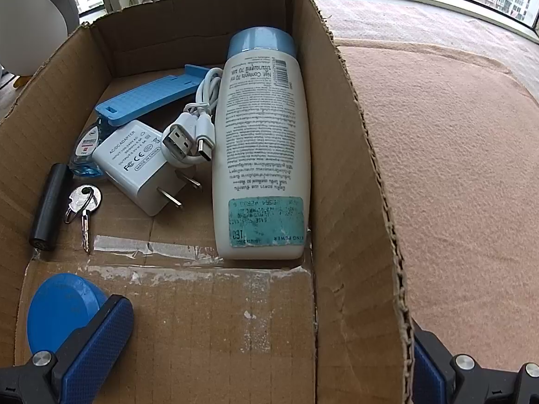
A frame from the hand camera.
The cardboard box at x=255, y=378 is fixed in place. Closer to the camera or farther from it: which way does the blue lid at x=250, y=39 have to go to reach it?
closer
If the black cylinder were picked up and set down at the white bottle, which way would it have moved across the image: left or right?
right
Going by the photo, to move the charger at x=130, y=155 to where the cardboard box at x=255, y=378 is, would you go right or left?
right
Where is the charger relative to the blue lid in the image, left or right?
left
Which way, up or down in the image, would the charger have to slide to end up at the blue lid?
up
Is the white bottle narrower than 2 cm or not? Reply YES or NO.
NO
Hey, in this wrist-cam shot, is the cardboard box at x=255, y=378 down or up from the black cylinder?
down
